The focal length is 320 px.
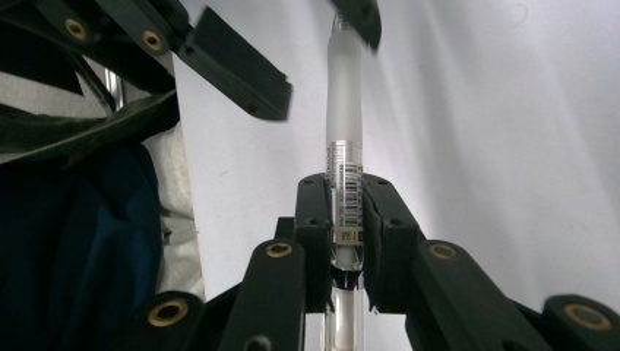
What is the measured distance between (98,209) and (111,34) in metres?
0.29

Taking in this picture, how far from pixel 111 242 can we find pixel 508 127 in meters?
0.35

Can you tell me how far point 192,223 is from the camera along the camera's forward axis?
36.8cm

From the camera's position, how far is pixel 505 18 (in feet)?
0.54

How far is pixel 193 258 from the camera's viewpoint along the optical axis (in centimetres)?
34.1

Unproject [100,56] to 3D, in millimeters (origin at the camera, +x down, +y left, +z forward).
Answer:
(-162, 285, 430)

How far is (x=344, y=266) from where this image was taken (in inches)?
3.28

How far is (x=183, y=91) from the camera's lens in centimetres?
24.5

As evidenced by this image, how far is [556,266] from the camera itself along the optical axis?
14.1 centimetres

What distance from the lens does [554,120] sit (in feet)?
0.49

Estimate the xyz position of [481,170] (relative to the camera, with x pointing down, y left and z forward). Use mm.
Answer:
(-2, -86, 158)

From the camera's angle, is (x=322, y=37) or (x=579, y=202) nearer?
(x=579, y=202)

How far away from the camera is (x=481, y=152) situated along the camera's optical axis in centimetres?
15.9

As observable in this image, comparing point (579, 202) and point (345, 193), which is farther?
point (579, 202)

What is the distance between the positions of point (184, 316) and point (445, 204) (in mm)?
142

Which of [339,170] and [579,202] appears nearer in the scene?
[339,170]
